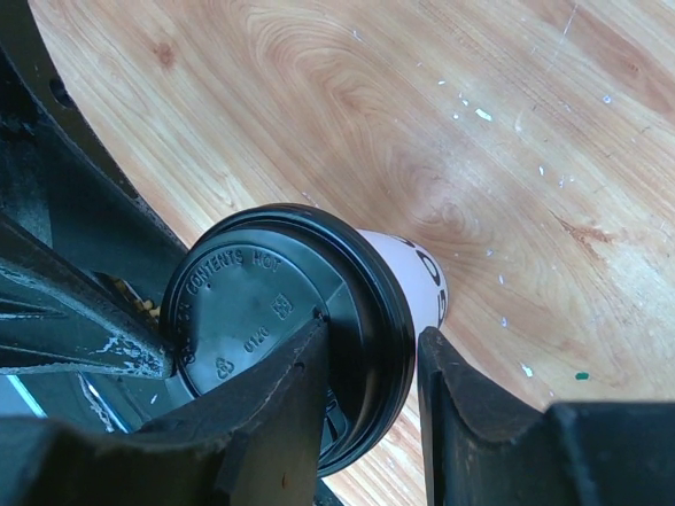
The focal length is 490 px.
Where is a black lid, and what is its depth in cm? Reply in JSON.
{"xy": [280, 266], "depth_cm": 14.6}
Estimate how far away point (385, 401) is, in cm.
14.6
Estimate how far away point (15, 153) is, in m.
0.15
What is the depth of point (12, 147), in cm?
15.0
